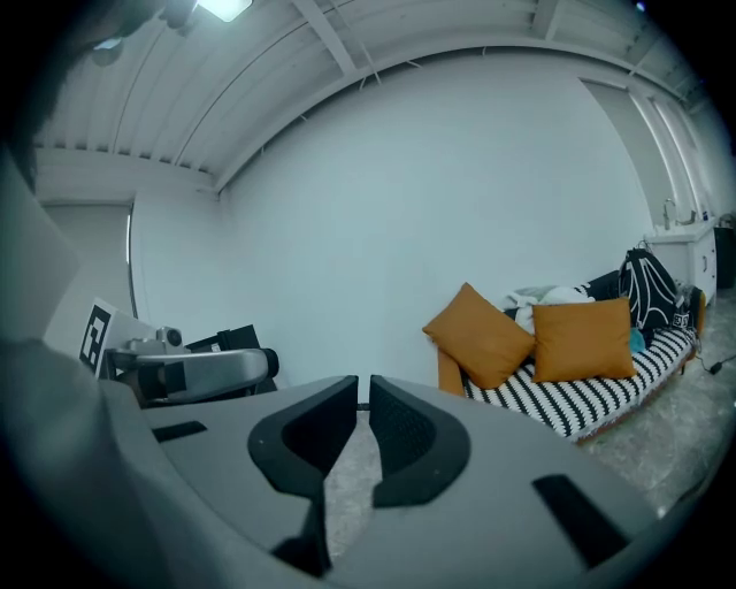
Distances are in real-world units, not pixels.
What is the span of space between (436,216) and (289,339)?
62.51 inches

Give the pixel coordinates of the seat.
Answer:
(574,398)

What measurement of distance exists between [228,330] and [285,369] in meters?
0.902

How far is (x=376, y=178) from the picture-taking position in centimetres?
105.7

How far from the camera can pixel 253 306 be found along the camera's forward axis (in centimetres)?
165.7

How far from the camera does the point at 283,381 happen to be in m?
1.687

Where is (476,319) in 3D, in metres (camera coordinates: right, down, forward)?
(0.582, 0.144, 0.846)

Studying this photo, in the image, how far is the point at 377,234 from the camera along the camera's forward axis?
111.6cm

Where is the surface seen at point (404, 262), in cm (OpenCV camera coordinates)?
(22.6, -19.0, 108.7)

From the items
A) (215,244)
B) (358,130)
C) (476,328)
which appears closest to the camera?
(476,328)

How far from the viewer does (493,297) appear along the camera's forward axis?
0.931m

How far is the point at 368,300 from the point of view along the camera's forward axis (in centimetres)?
120.5

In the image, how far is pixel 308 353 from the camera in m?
1.477

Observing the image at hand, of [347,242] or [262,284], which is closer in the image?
[347,242]

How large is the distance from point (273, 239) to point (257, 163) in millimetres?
942

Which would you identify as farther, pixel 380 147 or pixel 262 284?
pixel 262 284

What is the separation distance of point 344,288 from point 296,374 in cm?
108.0

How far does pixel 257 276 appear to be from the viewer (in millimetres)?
1574
